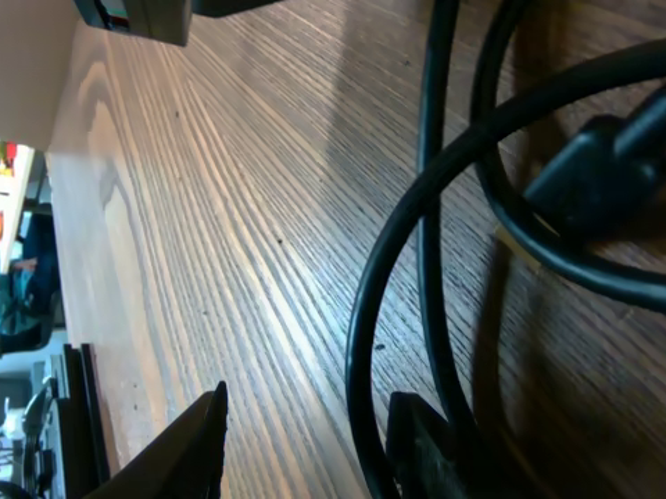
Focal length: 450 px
Would point [576, 182] be more than 1.6 inches from the camera in this shot? yep
distance from camera to point [93, 441]? 12.0 inches
How far is point [498, 93] from me, looking through this camera? 4.2 inches
